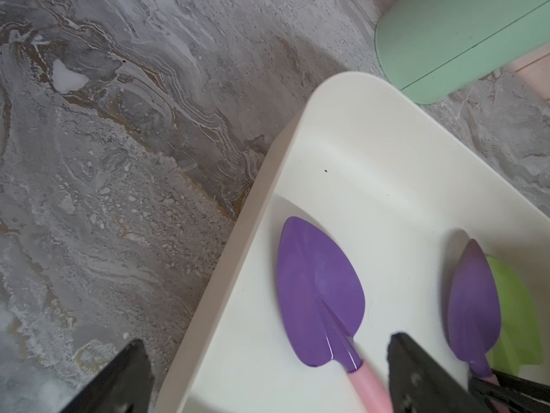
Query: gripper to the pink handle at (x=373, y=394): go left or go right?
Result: Easy: right.
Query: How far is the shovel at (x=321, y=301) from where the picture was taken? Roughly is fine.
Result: 201 mm.
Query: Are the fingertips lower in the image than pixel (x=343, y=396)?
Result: No.
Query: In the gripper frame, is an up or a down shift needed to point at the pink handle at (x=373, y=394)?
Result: Shift down.
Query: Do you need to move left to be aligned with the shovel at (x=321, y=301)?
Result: no
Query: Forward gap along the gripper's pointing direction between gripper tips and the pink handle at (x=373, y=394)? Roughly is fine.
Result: 60 mm ahead.
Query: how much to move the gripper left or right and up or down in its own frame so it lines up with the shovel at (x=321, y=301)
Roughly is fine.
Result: Move the gripper 36 mm to the right and 72 mm down.
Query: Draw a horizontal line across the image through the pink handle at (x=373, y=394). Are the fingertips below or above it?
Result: In the image, the fingertips are above the pink handle at (x=373, y=394).
